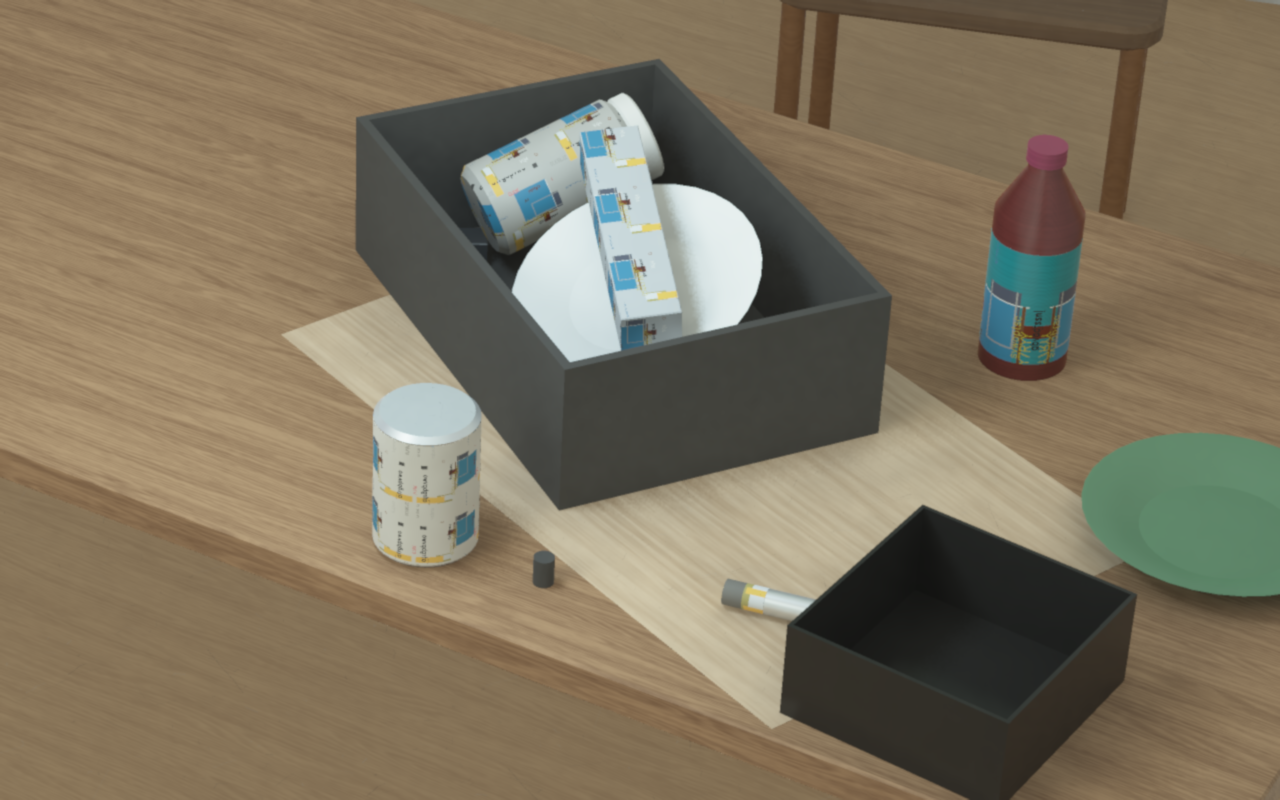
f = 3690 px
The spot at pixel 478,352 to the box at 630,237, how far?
0.14m

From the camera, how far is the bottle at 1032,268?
2.73m

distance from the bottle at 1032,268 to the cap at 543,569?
0.46m

